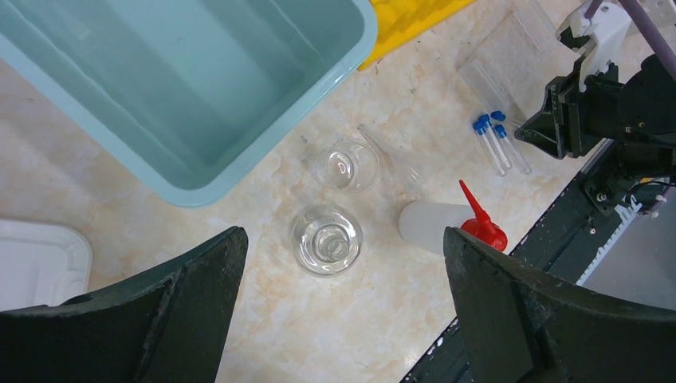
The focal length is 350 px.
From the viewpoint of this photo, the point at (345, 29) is 29.1 centimetres away.
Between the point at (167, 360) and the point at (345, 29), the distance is 27.8 centimetres.
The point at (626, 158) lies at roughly 51.2 centimetres from the camera.
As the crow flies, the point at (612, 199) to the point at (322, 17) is 51.1 centimetres.
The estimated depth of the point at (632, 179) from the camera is 52.1 centimetres.
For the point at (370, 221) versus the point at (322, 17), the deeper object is the point at (370, 221).
